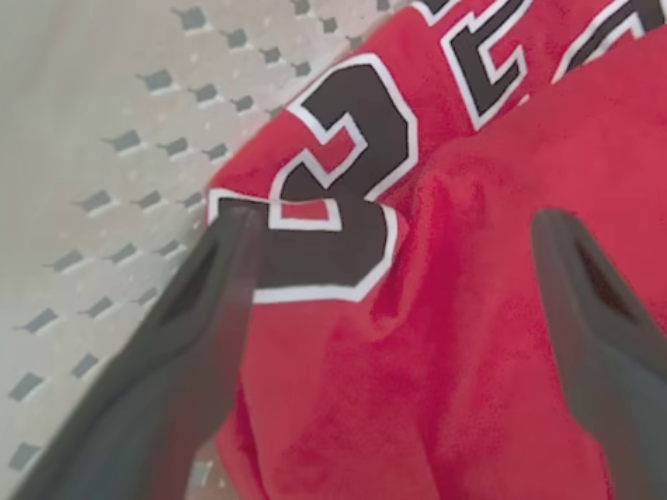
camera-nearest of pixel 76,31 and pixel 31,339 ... pixel 76,31
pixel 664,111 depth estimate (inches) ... 6
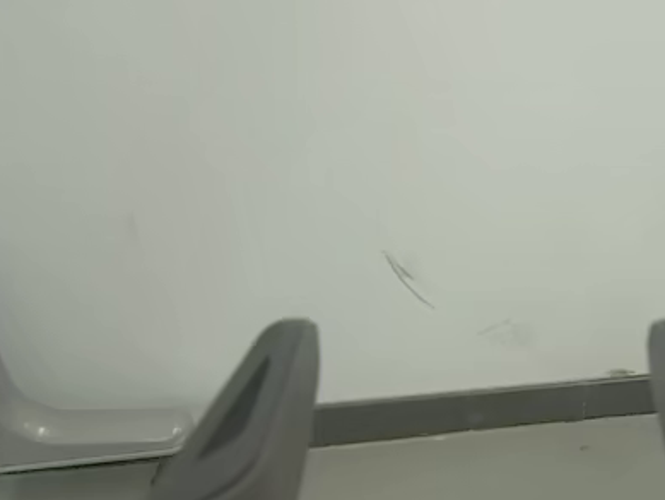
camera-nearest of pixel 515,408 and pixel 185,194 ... pixel 185,194
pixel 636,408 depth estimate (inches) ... 30
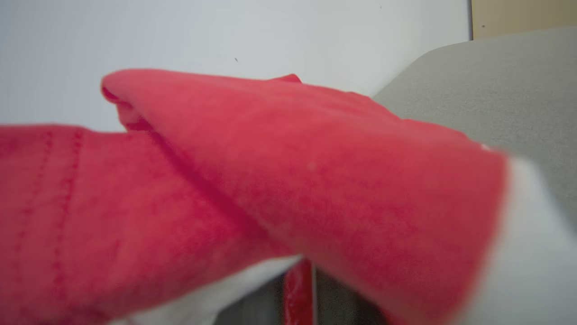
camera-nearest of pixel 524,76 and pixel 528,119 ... pixel 528,119
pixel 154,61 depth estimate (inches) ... 13
